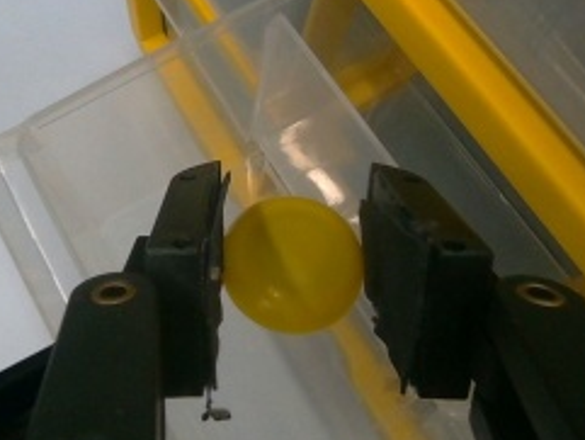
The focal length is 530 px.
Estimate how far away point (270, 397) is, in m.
0.28
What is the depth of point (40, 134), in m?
0.11
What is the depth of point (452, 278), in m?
0.07
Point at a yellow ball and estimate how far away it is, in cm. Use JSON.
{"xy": [294, 266], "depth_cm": 8.5}
